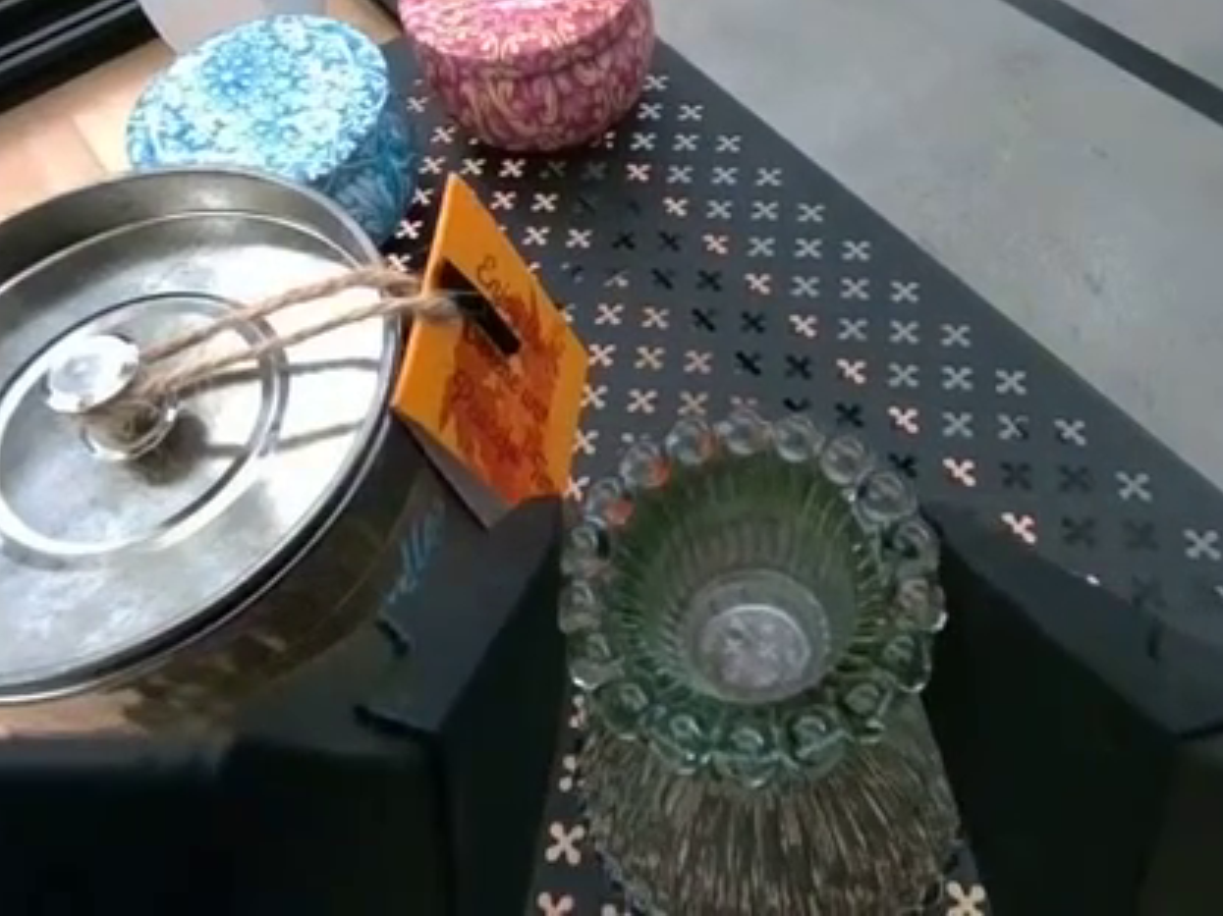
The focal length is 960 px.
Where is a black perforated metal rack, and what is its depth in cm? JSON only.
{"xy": [750, 296], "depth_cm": 22.4}
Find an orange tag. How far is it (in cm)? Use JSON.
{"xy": [487, 402], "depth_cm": 13.0}
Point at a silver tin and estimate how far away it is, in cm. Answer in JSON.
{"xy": [60, 581], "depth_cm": 10.6}
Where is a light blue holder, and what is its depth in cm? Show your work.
Pixel: (278, 104)
Endpoints: (162, 70), (410, 148)
Size in pixels = sqrt((410 - 162)**2 + (148 - 70)**2) = 260 px
Real size ~ 6.2 cm
Depth = focal length * real size / size in pixels = 960 * 6.2 / 260 = 22.9 cm
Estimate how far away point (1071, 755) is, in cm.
7.1
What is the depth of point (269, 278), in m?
0.127
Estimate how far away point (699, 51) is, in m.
1.711
